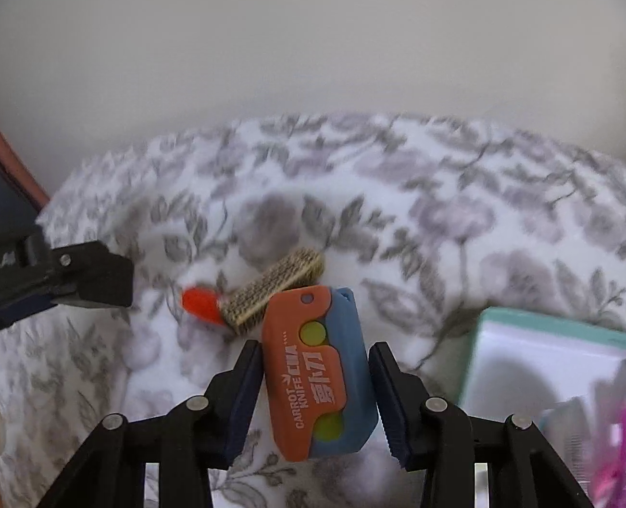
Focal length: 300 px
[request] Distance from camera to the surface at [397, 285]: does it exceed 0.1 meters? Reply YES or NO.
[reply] YES
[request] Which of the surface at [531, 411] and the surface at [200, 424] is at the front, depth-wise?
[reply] The nearer one is the surface at [200, 424].
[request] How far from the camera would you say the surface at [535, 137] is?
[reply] 0.247 meters.
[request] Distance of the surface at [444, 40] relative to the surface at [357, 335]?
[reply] Roughly 0.320 meters.
